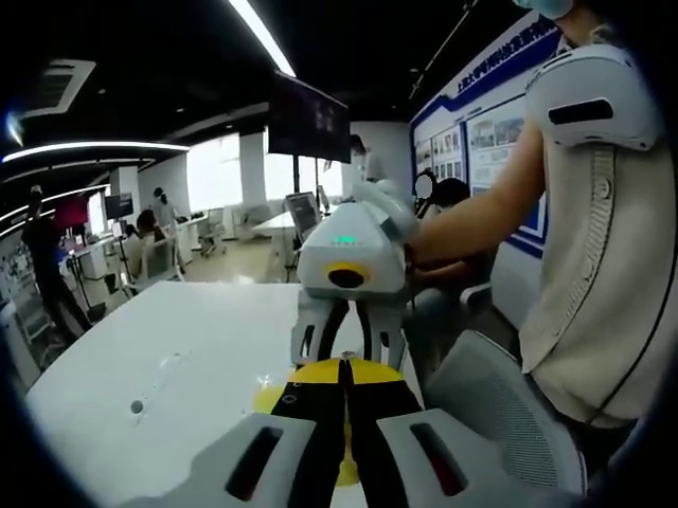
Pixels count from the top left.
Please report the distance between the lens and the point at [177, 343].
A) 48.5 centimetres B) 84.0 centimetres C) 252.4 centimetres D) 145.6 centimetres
A
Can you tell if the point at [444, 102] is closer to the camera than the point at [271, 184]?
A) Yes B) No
A
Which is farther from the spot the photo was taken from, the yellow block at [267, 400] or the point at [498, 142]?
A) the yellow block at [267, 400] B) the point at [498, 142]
B
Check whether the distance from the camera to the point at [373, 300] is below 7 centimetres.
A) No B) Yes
A
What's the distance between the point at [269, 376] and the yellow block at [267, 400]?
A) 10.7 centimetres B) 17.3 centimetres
A
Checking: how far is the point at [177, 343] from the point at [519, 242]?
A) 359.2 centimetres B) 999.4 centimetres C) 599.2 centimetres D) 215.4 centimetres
D
